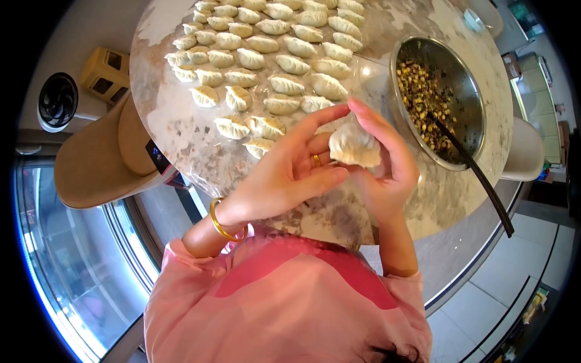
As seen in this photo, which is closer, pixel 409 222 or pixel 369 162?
pixel 369 162

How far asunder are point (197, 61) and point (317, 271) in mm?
416

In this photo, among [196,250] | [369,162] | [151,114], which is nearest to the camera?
[369,162]

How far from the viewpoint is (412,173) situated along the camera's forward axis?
155mm

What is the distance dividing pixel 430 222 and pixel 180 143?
1.720 feet

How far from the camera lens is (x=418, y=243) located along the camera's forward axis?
112.9cm

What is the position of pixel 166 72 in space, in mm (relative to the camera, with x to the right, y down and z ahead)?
(-284, -222, 278)

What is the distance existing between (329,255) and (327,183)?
0.568 feet

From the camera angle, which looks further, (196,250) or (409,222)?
(409,222)

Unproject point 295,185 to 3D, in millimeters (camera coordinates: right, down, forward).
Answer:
(-2, 9, 157)

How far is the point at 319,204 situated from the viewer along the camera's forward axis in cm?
30.6

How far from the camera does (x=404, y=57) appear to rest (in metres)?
0.257

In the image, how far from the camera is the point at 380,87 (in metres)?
0.296

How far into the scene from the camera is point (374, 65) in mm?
296

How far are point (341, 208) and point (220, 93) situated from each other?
0.297 meters

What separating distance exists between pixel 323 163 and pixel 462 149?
26.0cm

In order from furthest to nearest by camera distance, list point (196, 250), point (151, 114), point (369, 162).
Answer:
point (151, 114) → point (196, 250) → point (369, 162)

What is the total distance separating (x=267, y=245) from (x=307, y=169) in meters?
0.150

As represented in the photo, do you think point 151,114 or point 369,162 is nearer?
point 369,162

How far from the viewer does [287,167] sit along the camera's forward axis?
16.7cm

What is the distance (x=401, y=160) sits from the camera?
15.0 centimetres

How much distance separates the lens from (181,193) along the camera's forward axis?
0.966m

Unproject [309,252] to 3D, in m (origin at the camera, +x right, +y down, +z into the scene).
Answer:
(0.017, 0.120, 0.274)
